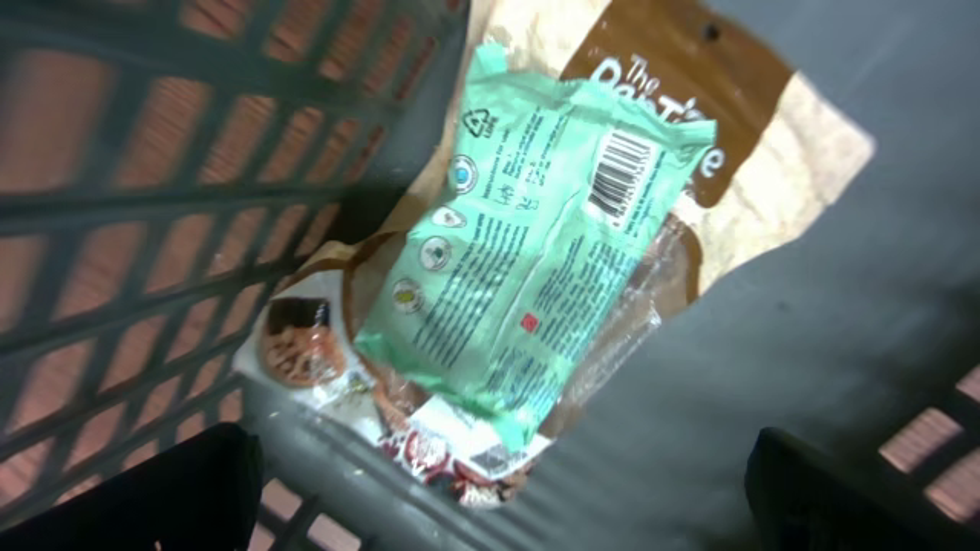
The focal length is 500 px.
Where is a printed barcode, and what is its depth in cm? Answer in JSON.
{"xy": [623, 150], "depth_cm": 15.6}
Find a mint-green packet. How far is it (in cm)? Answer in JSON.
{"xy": [570, 167], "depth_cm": 15.8}
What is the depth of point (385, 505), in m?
0.257
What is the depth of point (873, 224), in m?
0.193
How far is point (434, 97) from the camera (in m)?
0.194
